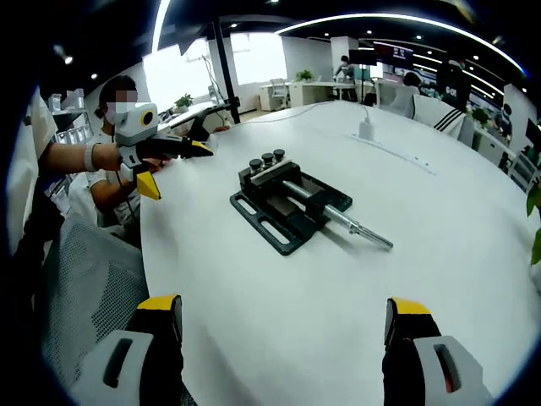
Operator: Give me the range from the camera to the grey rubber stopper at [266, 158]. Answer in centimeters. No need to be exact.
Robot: 26 centimeters
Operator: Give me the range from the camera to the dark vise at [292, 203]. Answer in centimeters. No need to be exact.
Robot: 24 centimeters
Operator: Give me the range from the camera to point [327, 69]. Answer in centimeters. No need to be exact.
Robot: 420 centimeters
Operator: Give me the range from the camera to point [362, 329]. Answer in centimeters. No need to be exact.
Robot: 13 centimeters
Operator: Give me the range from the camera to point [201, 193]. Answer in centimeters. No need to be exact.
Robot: 33 centimeters
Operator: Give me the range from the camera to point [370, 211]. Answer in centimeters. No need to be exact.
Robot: 24 centimeters
